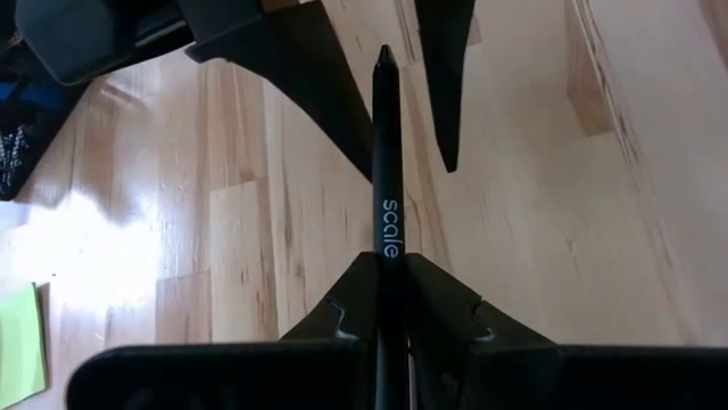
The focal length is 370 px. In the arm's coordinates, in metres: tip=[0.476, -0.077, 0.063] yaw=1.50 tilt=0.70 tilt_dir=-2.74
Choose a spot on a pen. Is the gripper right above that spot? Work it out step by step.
Pen: at (388, 181)
Spot straight below the gripper: (443, 285)
Offset right in the image ≈ 0.000 m
Offset up in the image ≈ 0.024 m
Image right, in the arm's axes = (cos(yaw), sin(yaw)) = (cos(1.50), sin(1.50)) = (0.071, 0.997)
Image up, in the arm's axes = (-sin(yaw), cos(yaw)) = (-0.997, 0.071)
Move = offset right × image right + offset up × image up = 0.000 × (0.071, 0.997) + 0.024 × (-0.997, 0.071) = (-0.024, 0.002) m
New position = tip + move = (0.476, -0.077) + (-0.024, 0.002) = (0.452, -0.075) m
Distance to move = √((-0.024)² + 0.002²) = 0.024 m
Lined up (within 0.02 m)? 0.024 ≥ 0.02, so no
